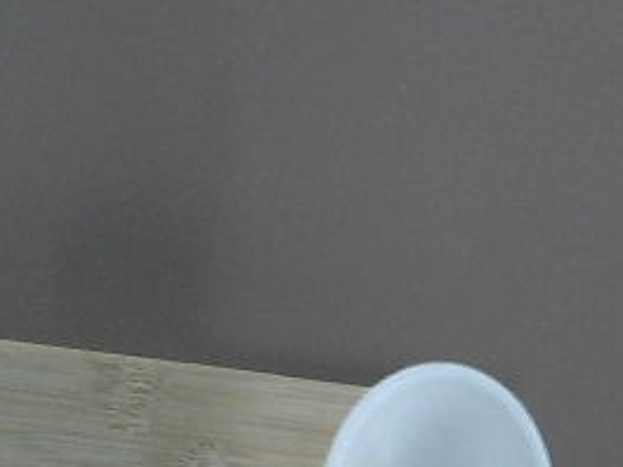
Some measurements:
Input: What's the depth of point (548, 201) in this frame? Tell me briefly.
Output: It's 0.293 meters away.
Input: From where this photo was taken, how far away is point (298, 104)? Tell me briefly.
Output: Its depth is about 0.304 meters.
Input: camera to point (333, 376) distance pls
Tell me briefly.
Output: 0.283 meters or so.
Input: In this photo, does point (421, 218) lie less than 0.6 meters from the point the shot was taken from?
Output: Yes
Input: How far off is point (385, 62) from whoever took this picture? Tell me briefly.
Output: Maybe 0.306 meters.
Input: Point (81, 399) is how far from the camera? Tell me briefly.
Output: Point (81, 399) sits about 0.272 meters away.
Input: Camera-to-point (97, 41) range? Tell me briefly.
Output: It's roughly 0.312 meters from the lens.
